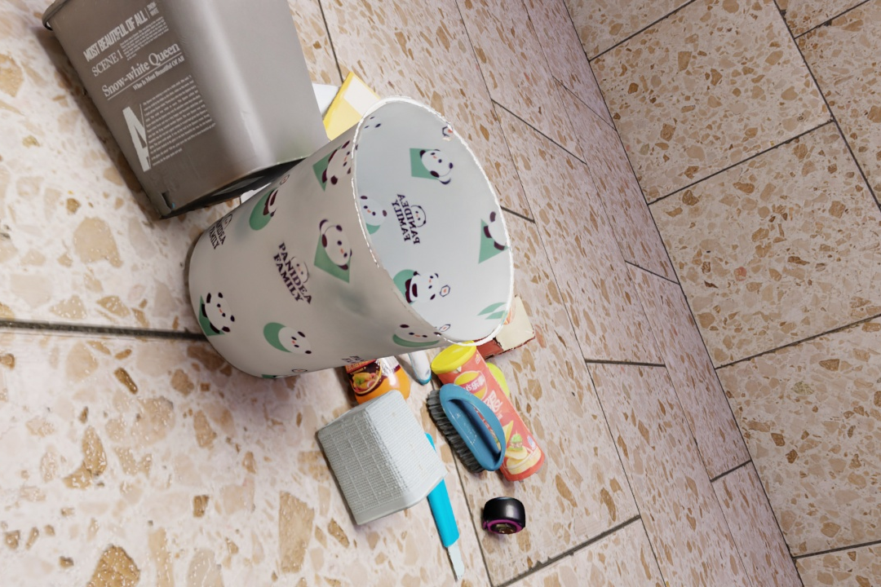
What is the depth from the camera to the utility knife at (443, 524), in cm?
93.7
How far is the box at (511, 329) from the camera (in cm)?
122.5
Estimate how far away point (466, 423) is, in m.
0.995
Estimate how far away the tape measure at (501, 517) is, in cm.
101.3
